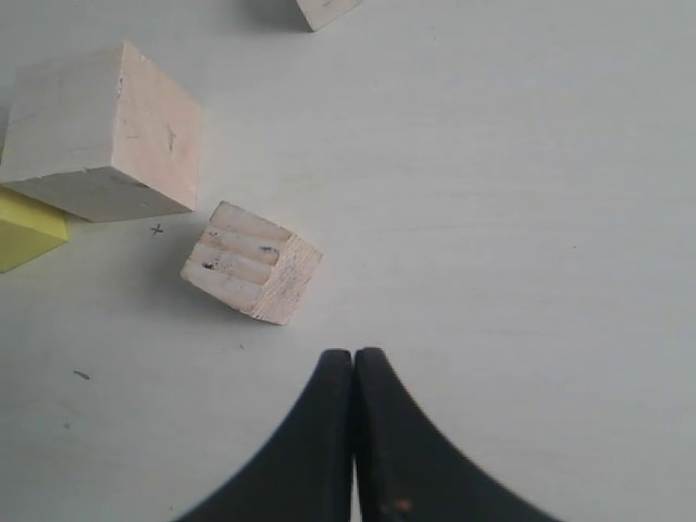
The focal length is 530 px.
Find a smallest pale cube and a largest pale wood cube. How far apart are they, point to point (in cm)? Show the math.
Smallest pale cube: pixel (247, 261), depth ≈ 28.6 cm
Largest pale wood cube: pixel (102, 146), depth ≈ 29.3 cm
Gap in the image plane ≈ 10.1 cm
Depth gap = 29.3 - 28.6 = 0.7 cm
Total distance = √(gap in the image plane² + depth gap²) = √(10.1² + 0.7²) = 10.1 cm
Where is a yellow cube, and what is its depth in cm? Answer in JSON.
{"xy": [33, 227], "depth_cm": 36.4}
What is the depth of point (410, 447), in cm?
7.8
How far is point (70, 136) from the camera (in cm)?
30.4
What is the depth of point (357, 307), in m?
0.314
